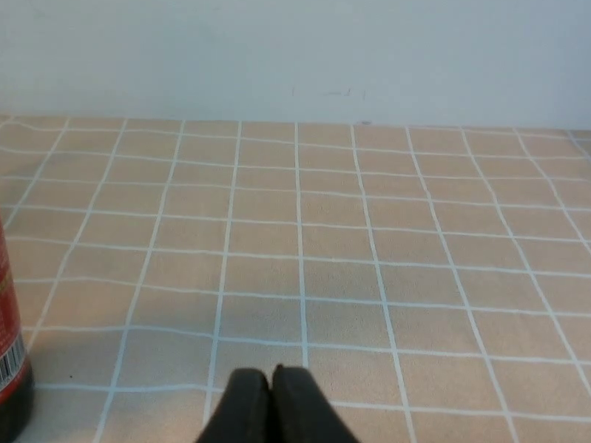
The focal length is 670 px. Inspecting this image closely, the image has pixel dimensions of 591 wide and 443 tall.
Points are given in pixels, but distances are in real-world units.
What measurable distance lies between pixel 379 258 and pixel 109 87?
0.988 ft

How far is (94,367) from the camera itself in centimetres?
33.6

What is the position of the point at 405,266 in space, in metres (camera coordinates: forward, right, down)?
(0.434, 0.070, 0.029)

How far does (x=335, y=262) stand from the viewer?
1.418 feet

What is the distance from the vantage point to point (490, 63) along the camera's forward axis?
1.970 feet

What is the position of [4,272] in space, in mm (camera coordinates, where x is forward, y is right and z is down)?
(273, -121, 21)

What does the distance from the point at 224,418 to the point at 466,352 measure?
0.296 meters

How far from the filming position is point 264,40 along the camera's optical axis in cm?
57.5

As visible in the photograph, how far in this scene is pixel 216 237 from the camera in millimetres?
446

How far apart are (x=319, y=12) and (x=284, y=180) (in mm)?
149

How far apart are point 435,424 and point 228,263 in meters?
0.163

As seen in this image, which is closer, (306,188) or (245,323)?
(245,323)

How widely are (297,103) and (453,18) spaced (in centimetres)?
14.7

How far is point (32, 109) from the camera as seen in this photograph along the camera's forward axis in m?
0.597

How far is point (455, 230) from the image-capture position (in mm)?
476

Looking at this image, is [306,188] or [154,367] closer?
[154,367]

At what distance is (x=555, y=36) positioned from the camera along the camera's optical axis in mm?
590

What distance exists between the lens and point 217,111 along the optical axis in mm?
609

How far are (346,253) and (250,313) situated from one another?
0.090 m

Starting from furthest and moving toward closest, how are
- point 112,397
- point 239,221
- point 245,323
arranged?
point 239,221 → point 245,323 → point 112,397

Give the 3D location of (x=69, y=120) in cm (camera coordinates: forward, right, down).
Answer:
(58.9, -20.1, -9.0)

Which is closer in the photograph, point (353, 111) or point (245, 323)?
point (245, 323)

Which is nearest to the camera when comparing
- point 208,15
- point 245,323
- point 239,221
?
point 245,323
